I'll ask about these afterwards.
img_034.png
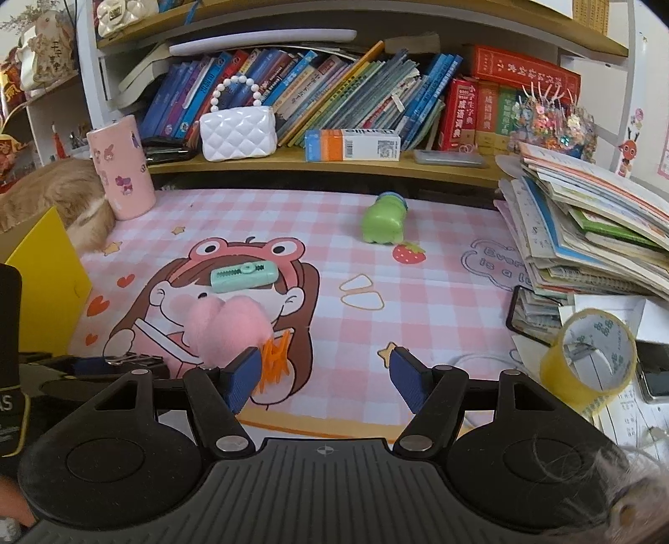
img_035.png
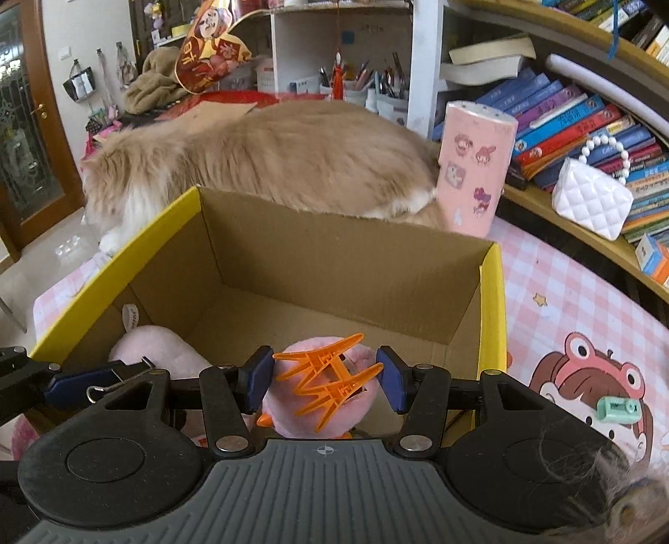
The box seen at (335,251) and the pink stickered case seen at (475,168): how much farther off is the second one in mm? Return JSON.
{"estimate_mm": 70}
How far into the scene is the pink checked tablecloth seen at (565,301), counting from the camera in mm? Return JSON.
{"estimate_mm": 290}
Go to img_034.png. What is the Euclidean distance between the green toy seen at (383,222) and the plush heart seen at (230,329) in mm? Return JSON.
{"estimate_mm": 210}
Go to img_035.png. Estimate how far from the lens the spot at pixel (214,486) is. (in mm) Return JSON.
{"estimate_mm": 41}
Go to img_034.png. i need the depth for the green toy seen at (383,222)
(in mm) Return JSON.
{"estimate_mm": 335}
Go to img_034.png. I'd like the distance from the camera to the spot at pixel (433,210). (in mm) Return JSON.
{"estimate_mm": 414}
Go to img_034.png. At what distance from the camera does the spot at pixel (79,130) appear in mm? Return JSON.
{"estimate_mm": 620}
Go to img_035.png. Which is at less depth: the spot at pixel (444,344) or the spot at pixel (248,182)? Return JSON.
{"estimate": "spot at pixel (444,344)"}
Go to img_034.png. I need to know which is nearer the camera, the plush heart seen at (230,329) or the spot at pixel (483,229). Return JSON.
{"estimate": "plush heart seen at (230,329)"}
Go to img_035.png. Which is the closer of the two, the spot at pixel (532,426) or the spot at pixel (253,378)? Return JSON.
{"estimate": "spot at pixel (532,426)"}
